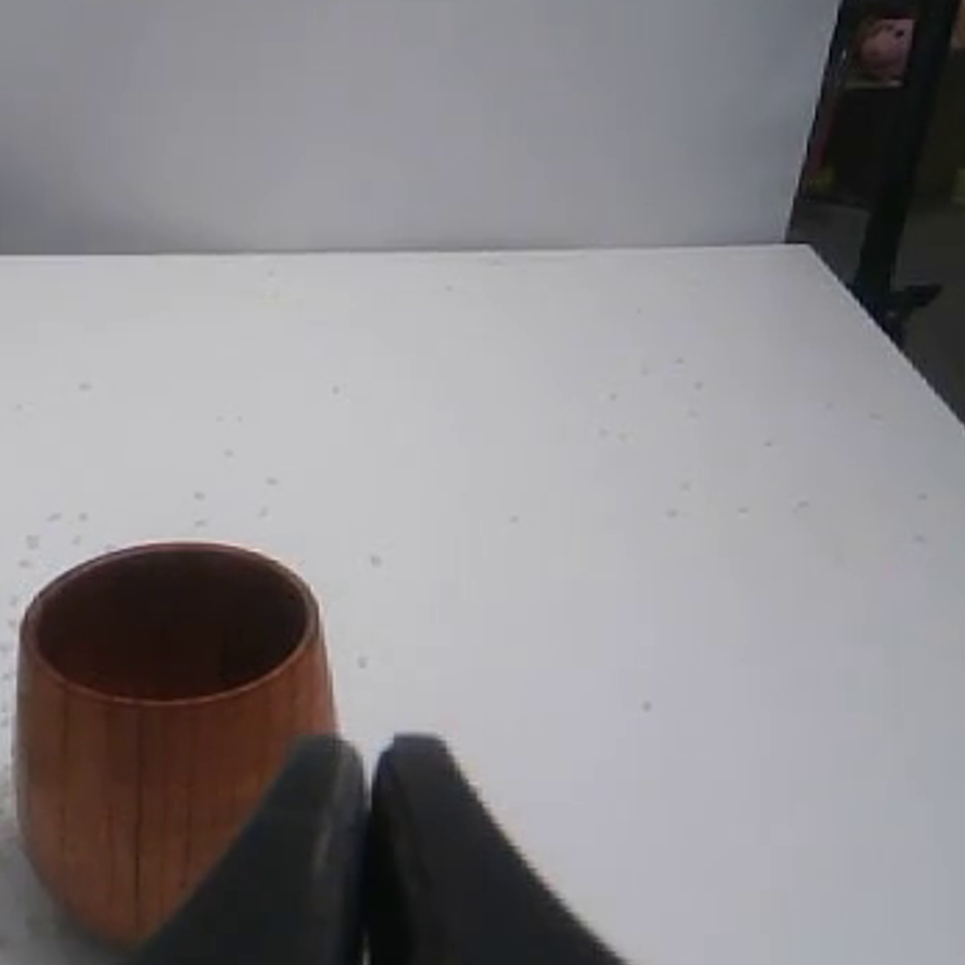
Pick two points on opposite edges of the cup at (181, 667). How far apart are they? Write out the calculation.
Actual size ≈ 8.7 cm
Edges: (26, 844), (275, 561)
Size in pixels = sqrt((275 - 26)^2 + (844 - 561)^2) = 377 px
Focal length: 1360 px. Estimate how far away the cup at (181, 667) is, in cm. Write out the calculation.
Distance from the camera = focal length * actual size / size in pixels = 1360 * 8.7 / 377 = 31.4 cm
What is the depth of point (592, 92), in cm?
67.2
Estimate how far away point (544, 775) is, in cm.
38.1
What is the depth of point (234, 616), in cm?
34.4
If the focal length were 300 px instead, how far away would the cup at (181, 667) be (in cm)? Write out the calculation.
Distance from the camera = focal length * actual size / size in pixels = 300 * 8.7 / 377 = 6.9 cm
